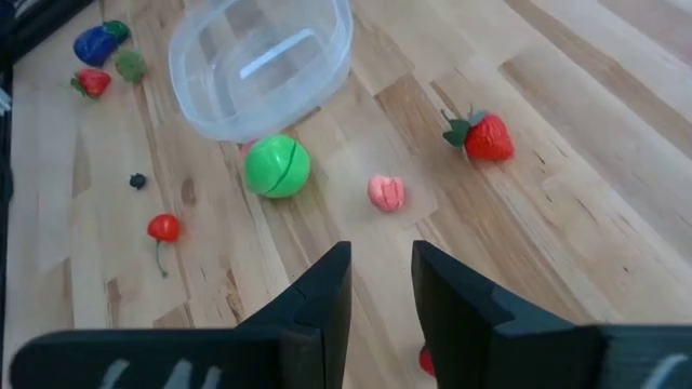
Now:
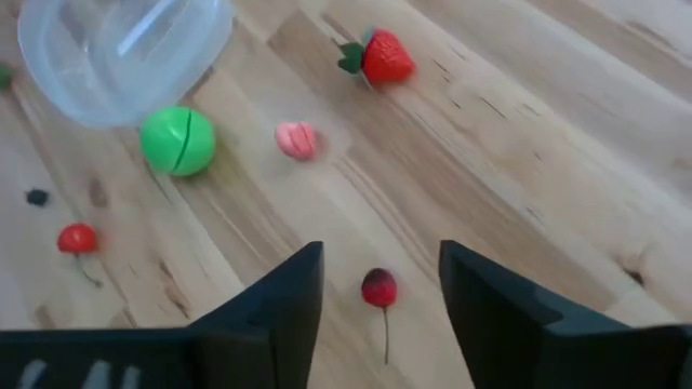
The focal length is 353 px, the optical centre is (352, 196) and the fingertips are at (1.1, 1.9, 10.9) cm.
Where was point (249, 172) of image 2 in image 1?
[330, 208]
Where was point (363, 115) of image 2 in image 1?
[454, 184]
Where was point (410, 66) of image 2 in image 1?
[510, 152]
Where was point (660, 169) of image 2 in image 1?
out of view
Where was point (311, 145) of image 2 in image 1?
[399, 201]
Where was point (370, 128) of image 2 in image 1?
[458, 198]
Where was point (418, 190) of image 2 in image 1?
[493, 270]
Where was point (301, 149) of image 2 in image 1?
[388, 202]
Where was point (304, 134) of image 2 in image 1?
[395, 189]
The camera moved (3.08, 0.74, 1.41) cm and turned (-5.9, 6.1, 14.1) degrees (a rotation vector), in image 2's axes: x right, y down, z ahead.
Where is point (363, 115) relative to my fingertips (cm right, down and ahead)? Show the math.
Match in image 1: (454, 184)
Lens distortion: small
Without the rotation = (454, 184) rotated by (5.9, -6.1, -14.1) degrees = (405, 129)
Shift in x = 405 - 363 = 42 px
Pixels from centre = 405 - 352 = 53 px
Depth = (focal length * move right - pixels from centre * move ahead) / shift = (353 * 3.08 - 53 * 1.41) / 42 = (1087.24 - 74.73) / 42 = 1012.51 / 42 = 24.1 cm
Right of the camera = (x - centre x) * depth / focal length = (363 - 352) * 24.1 / 353 = 0.8 cm
Down from the camera = (y - centre y) * depth / focal length = (115 - 196) * 24.1 / 353 = -5.5 cm
Offset = (right, down, depth) - fingertips = (0.8, -5.5, 24.1) - (1.1, 1.9, 10.9) = (-0.3, -7.4, 13.2) cm
Between the fingers? no
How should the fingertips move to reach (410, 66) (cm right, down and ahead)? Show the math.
Match in image 1: (510, 152)
Lens distortion: small
Without the rotation = (510, 152) rotated by (5.9, -6.1, -14.1) degrees = (451, 85)
Shift in x = 451 - 410 = 41 px
Pixels from centre = 451 - 352 = 99 px
Depth = (focal length * move right - pixels from centre * move ahead) / shift = (353 * 3.08 - 99 * 1.41) / 41 = (1087.24 - 139.59) / 41 = 947.65 / 41 = 23.1 cm
Right of the camera = (x - centre x) * depth / focal length = (410 - 352) * 23.1 / 353 = 3.8 cm
Down from the camera = (y - centre y) * depth / focal length = (66 - 196) * 23.1 / 353 = -8.5 cm
Offset = (right, down, depth) - fingertips = (3.8, -8.5, 23.1) - (1.1, 1.9, 10.9) = (2.7, -10.4, 12.2) cm
Between the fingers? no
